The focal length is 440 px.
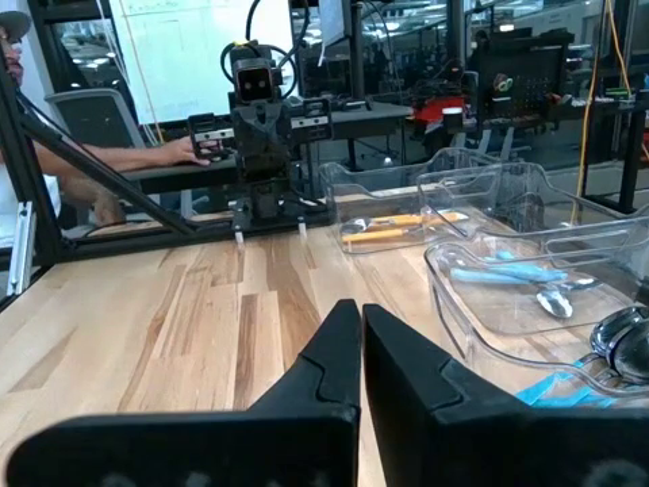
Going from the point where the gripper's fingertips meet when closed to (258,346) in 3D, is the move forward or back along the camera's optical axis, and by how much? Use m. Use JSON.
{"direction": "forward", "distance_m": 0.329}

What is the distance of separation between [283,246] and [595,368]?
17.87 inches

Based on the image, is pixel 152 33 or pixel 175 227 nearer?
pixel 175 227

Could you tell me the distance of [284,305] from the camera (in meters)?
0.514

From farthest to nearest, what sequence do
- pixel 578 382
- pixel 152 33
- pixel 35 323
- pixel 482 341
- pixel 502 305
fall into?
pixel 152 33, pixel 35 323, pixel 502 305, pixel 482 341, pixel 578 382

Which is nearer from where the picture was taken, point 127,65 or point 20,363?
point 20,363

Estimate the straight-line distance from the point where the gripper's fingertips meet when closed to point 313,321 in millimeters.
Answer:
372

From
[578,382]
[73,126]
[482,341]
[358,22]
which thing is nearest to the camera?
[578,382]

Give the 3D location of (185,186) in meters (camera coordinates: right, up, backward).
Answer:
(-0.353, 0.147, -1.115)

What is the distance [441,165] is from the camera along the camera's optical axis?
2.578 feet

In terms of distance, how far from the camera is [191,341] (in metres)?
0.459

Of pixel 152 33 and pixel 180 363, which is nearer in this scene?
pixel 180 363

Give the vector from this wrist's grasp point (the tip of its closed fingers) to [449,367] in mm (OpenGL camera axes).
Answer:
(9, -2, 38)

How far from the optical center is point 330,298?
0.517 m

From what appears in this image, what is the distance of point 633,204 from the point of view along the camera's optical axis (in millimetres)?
3084

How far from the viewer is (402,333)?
85 mm

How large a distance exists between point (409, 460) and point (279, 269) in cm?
54.9

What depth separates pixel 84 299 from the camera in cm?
58.0

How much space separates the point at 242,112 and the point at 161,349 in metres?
0.295

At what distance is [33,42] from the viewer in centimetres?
313.7

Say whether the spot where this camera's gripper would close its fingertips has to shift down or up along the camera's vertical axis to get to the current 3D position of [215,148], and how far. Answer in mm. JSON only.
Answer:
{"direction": "up", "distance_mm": 149}

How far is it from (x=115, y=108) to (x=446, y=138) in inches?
71.92

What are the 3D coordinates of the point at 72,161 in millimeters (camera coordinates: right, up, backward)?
(-389, 126, -672)

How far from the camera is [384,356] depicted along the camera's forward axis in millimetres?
80

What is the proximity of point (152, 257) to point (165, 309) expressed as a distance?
7.80 inches

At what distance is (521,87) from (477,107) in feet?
0.753

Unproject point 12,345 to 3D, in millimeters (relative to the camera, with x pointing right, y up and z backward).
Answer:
(-348, -114, -485)
